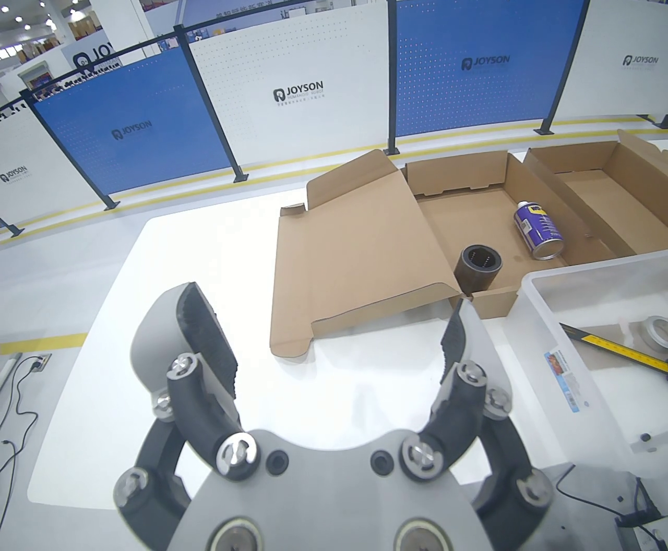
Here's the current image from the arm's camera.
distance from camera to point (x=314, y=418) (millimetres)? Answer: about 301 millimetres
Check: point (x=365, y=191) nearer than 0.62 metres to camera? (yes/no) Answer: yes
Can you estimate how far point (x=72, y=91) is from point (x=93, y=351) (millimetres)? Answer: about 2731 millimetres
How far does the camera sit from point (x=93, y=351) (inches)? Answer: about 16.2 inches
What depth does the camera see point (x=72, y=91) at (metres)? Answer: about 1.788 metres
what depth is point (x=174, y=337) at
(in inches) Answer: about 3.7 inches
